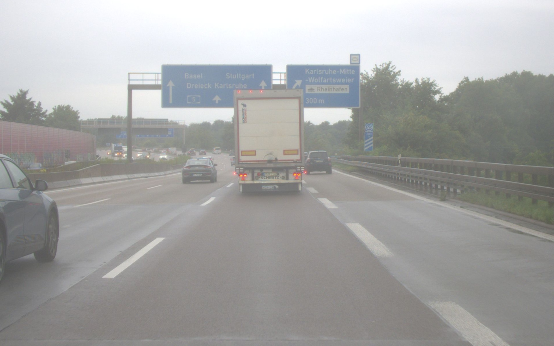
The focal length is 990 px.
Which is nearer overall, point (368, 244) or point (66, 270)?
point (66, 270)

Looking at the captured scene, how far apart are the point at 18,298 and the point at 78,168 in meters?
44.7

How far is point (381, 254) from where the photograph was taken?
15.5 meters

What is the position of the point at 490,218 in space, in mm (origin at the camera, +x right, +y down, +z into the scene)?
(5060, 1156, 23222)

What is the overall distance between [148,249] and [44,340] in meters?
8.16

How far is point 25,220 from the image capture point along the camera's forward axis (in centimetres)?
1254

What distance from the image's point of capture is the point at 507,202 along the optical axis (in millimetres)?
25821

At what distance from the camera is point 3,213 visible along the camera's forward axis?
37.1 feet

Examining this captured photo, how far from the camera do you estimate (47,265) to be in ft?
46.0

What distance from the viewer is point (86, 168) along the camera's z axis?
61.0 meters

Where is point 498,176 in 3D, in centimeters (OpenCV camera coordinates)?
(658, 20, 2918)

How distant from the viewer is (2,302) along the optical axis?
1032 cm

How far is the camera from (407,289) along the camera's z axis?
11.5 meters

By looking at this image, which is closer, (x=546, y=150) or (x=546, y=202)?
(x=546, y=202)

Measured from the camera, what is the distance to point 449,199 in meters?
31.3

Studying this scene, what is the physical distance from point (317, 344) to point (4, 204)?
4997mm

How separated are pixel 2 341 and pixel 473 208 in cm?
2009

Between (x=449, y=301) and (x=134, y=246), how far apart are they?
307 inches

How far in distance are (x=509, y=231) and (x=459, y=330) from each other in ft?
36.8

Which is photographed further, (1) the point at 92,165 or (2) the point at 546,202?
(1) the point at 92,165

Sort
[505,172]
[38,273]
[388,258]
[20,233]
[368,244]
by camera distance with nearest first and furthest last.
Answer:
1. [20,233]
2. [38,273]
3. [388,258]
4. [368,244]
5. [505,172]

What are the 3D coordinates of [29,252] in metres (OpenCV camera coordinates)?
(-3.12, 1.05, 12.60)

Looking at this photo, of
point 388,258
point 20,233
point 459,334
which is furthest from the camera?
point 388,258
